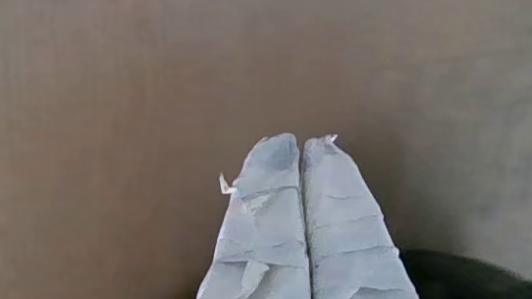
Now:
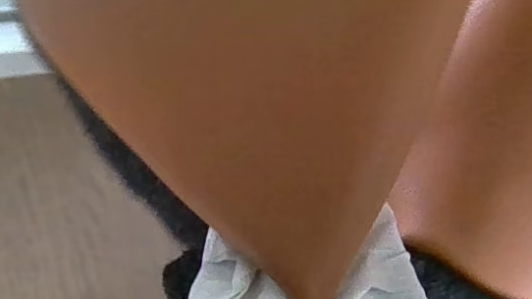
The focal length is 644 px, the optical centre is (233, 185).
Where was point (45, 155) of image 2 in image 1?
out of view
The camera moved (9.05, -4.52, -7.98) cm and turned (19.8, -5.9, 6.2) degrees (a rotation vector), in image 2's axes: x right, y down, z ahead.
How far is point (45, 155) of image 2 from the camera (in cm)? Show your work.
Match in image 1: out of view, so can't triangulate
Depth ≈ 45.0 cm
